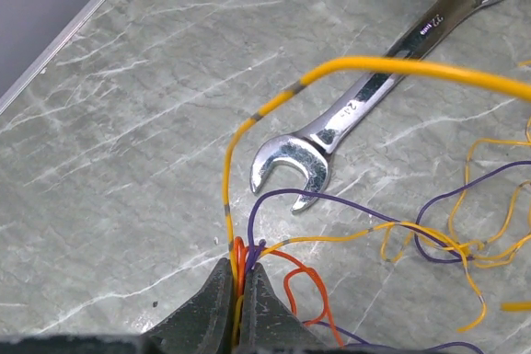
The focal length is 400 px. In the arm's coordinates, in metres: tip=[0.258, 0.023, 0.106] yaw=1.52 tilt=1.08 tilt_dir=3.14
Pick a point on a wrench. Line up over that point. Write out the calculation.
Wrench: pixel (301, 149)
Going straight down, the gripper lands at: (264, 281)
Gap right in the picture: about 0.022 m
Gap up in the picture: about 0.081 m
Picture right, in the arm's axes = (cos(yaw), sin(yaw)) = (cos(1.52), sin(1.52)) = (0.051, 0.999)
Picture up, in the arm's axes = (-sin(yaw), cos(yaw)) = (-0.999, 0.051)
Move = gap right * picture right + gap up * picture up = 0.022 * (0.051, 0.999) + 0.081 * (-0.999, 0.051) = (-0.080, 0.026) m
Goal = tip + move = (0.258, 0.023) + (-0.080, 0.026) = (0.178, 0.049) m
Distance to move = sqrt((-0.080)^2 + 0.026^2) = 0.084 m
Already lined up (within 0.02 m)? 0.084 >= 0.02, so no
